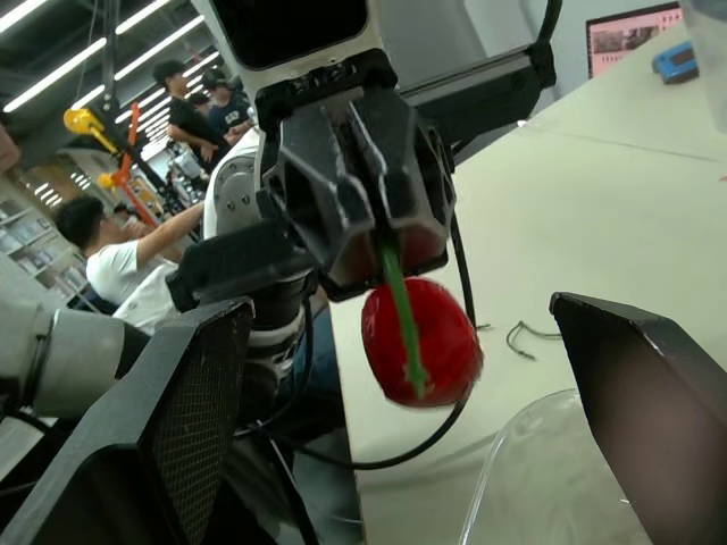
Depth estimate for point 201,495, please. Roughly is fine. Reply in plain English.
Point 201,495 sits 7 centimetres from the camera.
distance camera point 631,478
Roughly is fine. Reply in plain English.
In camera coordinates, point 631,478 has a depth of 7 centimetres.
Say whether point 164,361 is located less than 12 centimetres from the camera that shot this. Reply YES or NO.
YES
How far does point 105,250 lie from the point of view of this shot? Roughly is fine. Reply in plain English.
Measured from the camera, point 105,250 is 131 centimetres away.
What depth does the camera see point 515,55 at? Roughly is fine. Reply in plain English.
Looking through the camera, point 515,55 is about 14 centimetres away.
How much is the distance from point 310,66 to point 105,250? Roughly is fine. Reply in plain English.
Taking depth into account, point 310,66 and point 105,250 are 140 centimetres apart.
